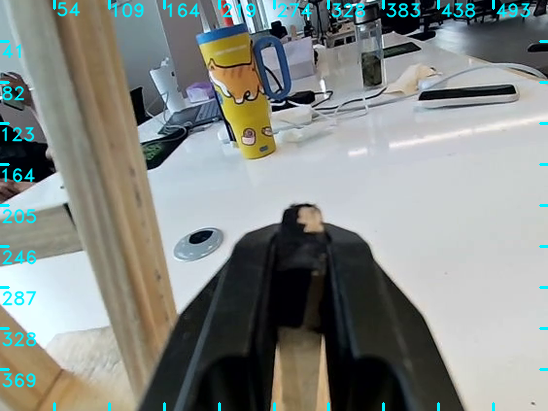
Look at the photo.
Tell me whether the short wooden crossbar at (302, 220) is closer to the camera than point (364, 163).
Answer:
yes
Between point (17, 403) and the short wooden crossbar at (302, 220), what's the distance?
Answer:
That's roughly 8.6 in.
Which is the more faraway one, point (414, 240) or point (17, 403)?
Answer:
Point (414, 240) is more distant.
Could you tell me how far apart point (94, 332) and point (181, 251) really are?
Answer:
Somewhere around 4.2 in.
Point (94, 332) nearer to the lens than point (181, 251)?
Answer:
yes
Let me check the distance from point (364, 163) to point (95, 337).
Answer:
~13.5 in
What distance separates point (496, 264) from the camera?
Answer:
Maybe 8.1 in.
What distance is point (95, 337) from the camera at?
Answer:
Somewhere near 8.8 in.
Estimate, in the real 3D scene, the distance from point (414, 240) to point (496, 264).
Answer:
The distance is about 2.4 in.
